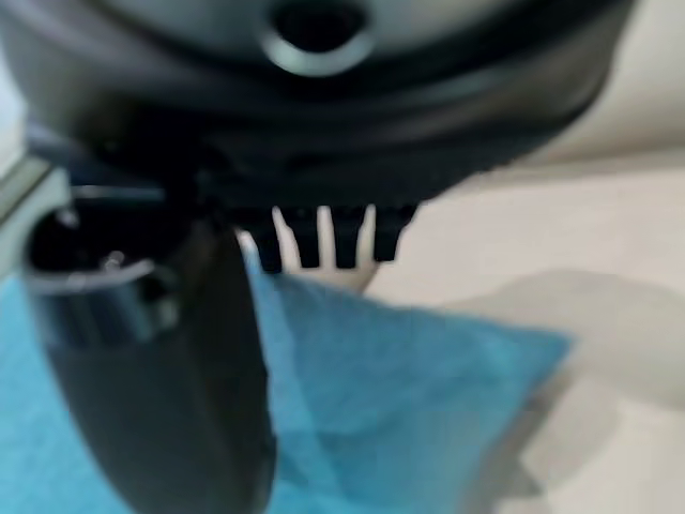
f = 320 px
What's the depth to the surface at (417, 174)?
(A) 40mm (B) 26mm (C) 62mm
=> C
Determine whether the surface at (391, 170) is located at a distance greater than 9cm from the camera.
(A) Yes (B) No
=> B
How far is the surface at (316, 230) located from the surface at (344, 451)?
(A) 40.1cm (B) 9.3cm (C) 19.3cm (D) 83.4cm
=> B
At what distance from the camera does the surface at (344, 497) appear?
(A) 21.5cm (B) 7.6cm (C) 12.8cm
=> C
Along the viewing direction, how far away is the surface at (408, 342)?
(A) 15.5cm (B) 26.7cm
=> A
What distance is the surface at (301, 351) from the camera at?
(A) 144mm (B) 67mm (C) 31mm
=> A
